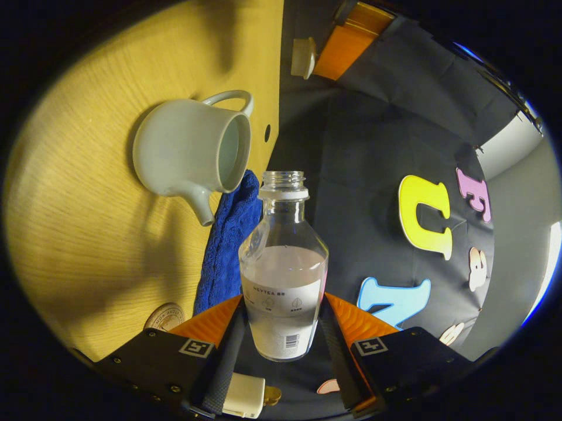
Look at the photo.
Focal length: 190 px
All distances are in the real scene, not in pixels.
### Now find how far the spot at (x=421, y=264) is from the spot at (x=306, y=107).
Approx. 35.3 inches.

### What's the depth of the spot at (x=350, y=320) in this frame?
Approx. 3.4 inches.

### For this image, determine the depth of the spot at (x=343, y=97).
Approx. 32.3 inches.

### Need the closer of the spot at (x=434, y=281) and the spot at (x=416, y=323) to the camera.
The spot at (x=416, y=323).

